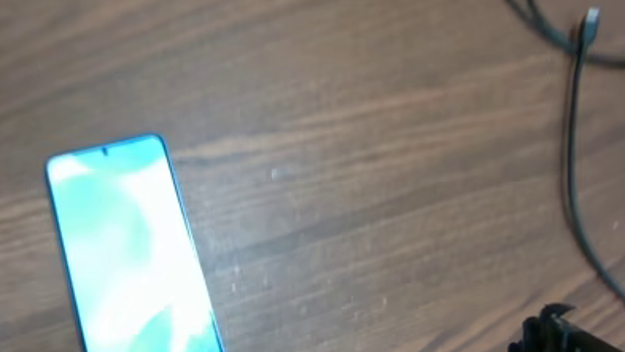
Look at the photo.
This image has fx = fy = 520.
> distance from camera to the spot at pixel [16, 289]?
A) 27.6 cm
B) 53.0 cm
A
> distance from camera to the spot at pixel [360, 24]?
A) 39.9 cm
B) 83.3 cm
A
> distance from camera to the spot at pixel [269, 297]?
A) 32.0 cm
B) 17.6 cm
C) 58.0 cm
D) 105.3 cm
A
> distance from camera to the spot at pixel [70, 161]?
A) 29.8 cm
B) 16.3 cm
A
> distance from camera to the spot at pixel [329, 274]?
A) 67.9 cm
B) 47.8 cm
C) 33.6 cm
C
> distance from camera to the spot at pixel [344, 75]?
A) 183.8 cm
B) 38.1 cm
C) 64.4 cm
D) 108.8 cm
B
